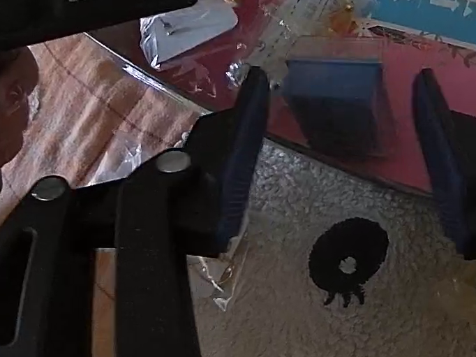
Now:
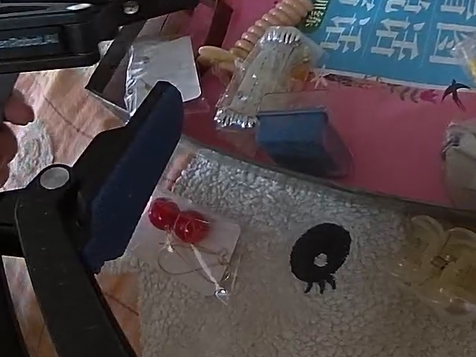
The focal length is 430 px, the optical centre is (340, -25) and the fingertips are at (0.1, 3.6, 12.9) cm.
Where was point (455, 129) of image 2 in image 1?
out of view
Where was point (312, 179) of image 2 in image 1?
[343, 162]
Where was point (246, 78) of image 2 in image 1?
[270, 25]
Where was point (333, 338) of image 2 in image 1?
out of view
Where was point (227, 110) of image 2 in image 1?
[243, 64]
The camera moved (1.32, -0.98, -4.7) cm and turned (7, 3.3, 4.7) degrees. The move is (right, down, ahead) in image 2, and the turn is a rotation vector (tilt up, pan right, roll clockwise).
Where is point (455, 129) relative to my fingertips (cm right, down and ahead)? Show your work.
Match in image 1: out of view, so can't triangulate
Depth by eye: about 15.1 cm
Right of the camera: about 4.4 cm
Down from the camera: about 5.8 cm
From the fingertips = (right, down, depth) - fingertips = (4.4, 5.8, 15.1) - (0.1, 3.6, 12.9) = (4.3, 2.2, 2.2) cm
Between the fingers? no
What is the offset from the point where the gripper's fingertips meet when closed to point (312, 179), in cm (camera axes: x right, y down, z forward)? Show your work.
Match in image 1: (343, 162)
Lens distortion: too large to triangulate
Depth by eye: about 15.2 cm
Right of the camera: about -1.1 cm
Down from the camera: about 7.9 cm
From the fingertips = (right, down, depth) - fingertips = (-1.1, 7.9, 15.2) - (0.1, 3.6, 12.9) = (-1.2, 4.3, 2.3) cm
Between the fingers? no
